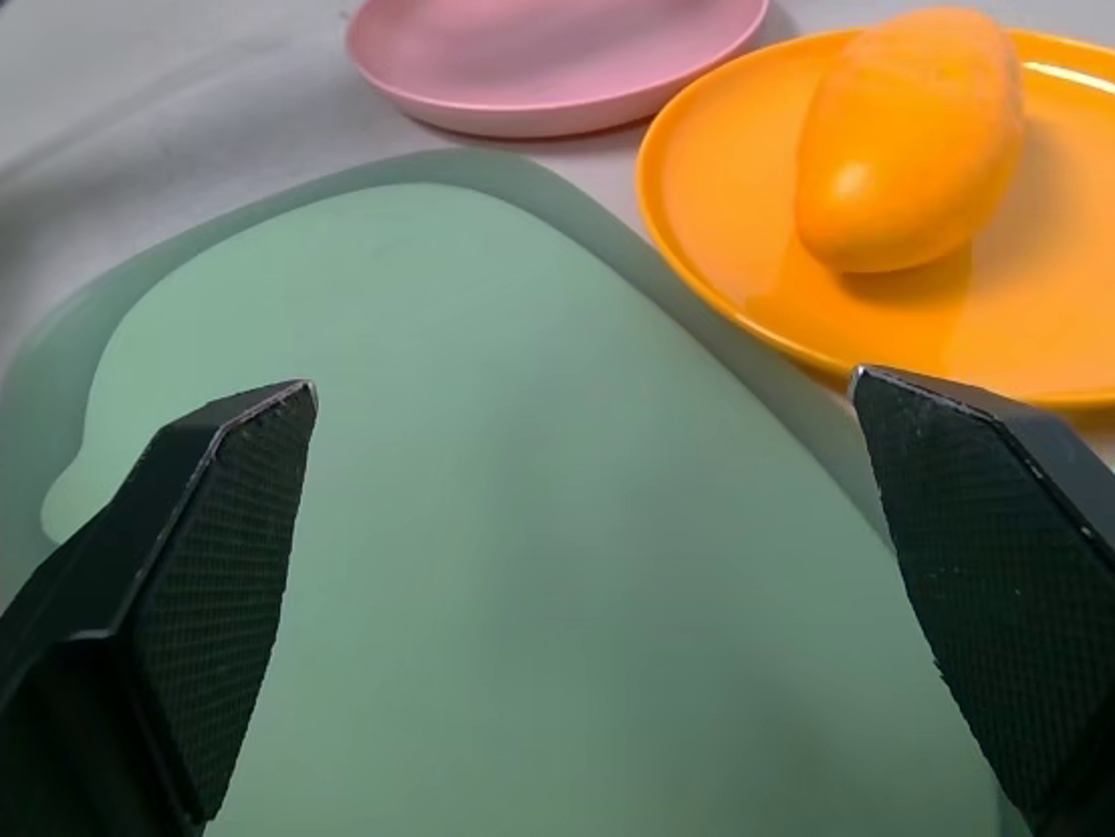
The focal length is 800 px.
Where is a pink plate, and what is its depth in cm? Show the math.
Position in the image: (553, 31)
Edge pixels: (353, 57), (768, 6)
Size in pixels = sqrt((768 - 353)^2 + (57 - 6)^2) = 418 px
Actual size: about 18.4 cm
Depth = focal length * actual size / size in pixels = 800 * 18.4 / 418 = 35.2 cm
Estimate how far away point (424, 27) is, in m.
0.40
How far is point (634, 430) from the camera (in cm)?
21.6
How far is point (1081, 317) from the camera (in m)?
0.22
